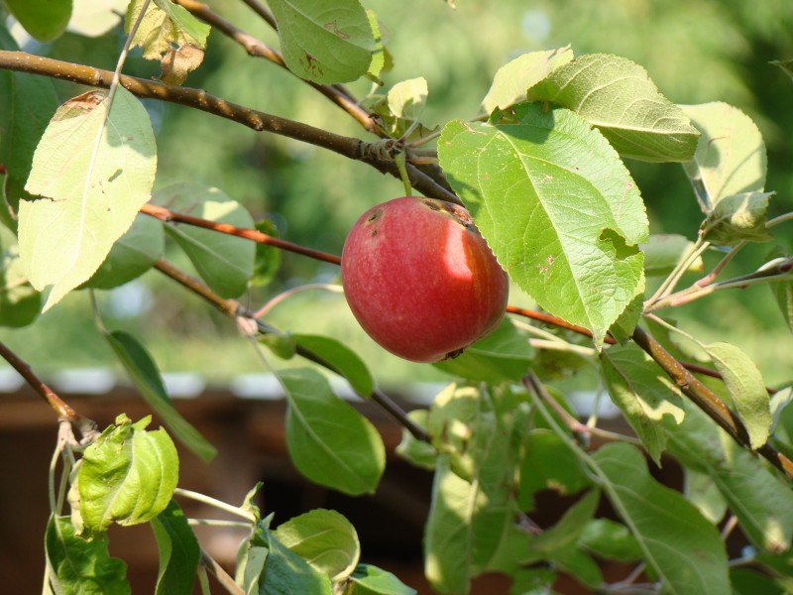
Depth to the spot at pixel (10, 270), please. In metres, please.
approx. 0.649 metres
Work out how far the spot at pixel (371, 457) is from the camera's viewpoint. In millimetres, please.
approx. 632 millimetres
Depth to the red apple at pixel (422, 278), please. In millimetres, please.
approx. 487 millimetres
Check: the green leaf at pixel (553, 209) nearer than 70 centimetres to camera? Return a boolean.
true
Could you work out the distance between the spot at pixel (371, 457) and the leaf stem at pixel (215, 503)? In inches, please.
approx. 6.4 inches
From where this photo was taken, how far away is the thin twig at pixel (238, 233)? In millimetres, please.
approx. 541 millimetres
